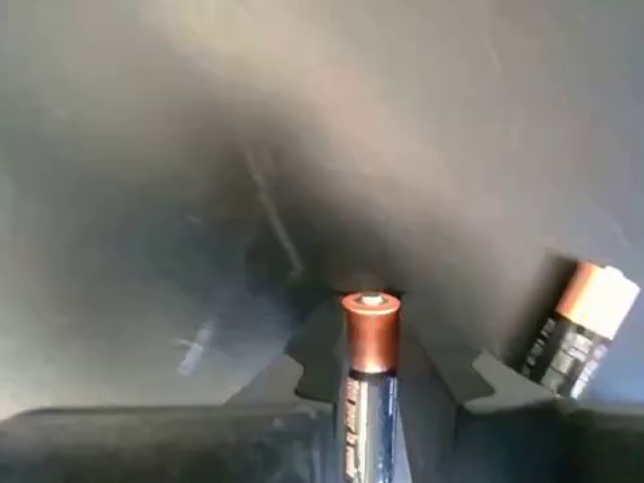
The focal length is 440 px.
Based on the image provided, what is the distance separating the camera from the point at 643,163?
0.106 meters

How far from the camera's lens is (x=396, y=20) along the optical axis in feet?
0.294

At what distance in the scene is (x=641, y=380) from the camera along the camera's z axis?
0.114 metres

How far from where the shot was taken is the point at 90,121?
0.087 m

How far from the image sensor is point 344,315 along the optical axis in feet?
0.287

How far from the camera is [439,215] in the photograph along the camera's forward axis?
0.098 meters

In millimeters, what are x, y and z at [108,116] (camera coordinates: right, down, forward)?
(-43, -25, 88)

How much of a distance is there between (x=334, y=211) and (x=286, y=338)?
32 mm

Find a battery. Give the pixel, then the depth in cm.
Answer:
(369,356), 9.2 cm

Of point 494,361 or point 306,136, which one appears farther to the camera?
point 306,136

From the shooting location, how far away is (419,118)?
9.4 centimetres

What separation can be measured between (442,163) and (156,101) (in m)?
0.062

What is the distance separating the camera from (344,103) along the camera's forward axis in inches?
3.59

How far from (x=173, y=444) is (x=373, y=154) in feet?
0.238

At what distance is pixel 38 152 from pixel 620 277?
0.130 metres

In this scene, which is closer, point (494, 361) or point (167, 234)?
point (494, 361)

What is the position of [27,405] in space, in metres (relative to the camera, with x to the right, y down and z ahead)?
(-0.066, 0.037, 0.097)
